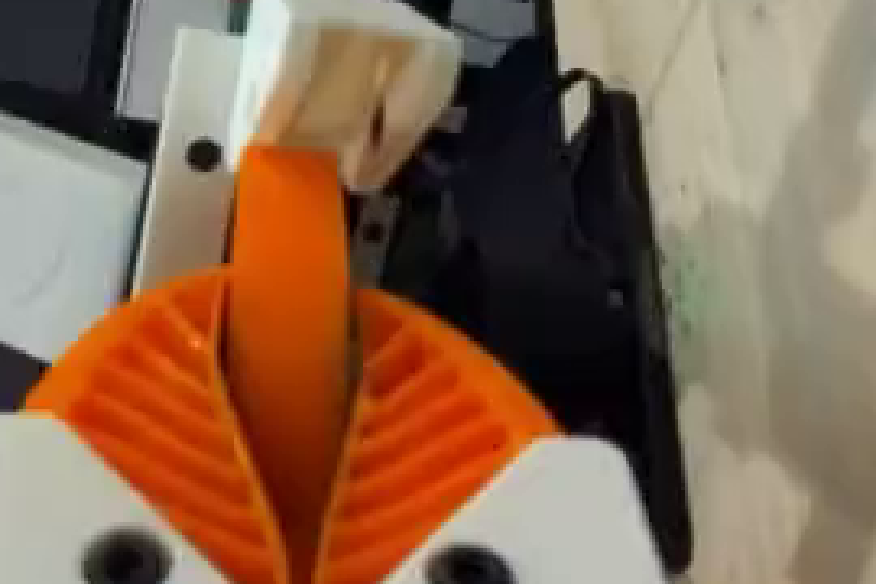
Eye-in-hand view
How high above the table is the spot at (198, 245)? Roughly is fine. Roughly 18 centimeters.
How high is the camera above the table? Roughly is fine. Roughly 21 centimeters.
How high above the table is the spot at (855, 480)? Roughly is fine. Roughly 0 centimeters.
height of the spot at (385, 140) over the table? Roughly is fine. Roughly 15 centimeters.
